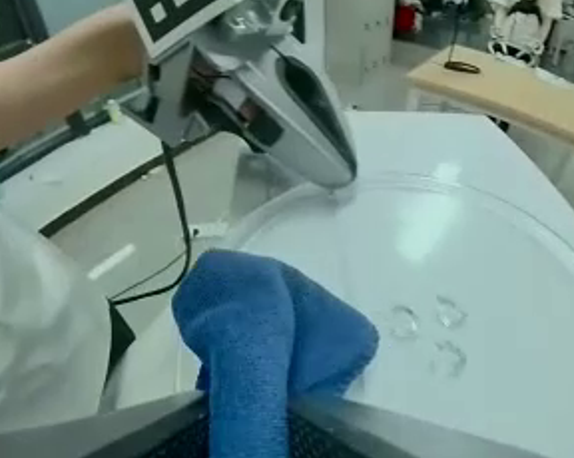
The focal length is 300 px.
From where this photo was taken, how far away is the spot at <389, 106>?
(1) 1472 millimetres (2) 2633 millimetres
(2) 2633 millimetres
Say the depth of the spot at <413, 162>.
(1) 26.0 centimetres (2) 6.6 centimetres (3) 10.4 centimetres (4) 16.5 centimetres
(1) 26.0 centimetres
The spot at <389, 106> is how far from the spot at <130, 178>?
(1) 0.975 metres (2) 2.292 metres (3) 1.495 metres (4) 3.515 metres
(2) 2.292 metres
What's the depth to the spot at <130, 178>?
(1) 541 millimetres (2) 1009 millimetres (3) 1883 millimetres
(3) 1883 millimetres
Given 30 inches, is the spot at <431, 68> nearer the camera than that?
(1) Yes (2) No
(2) No
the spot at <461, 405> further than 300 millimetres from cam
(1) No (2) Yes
(1) No
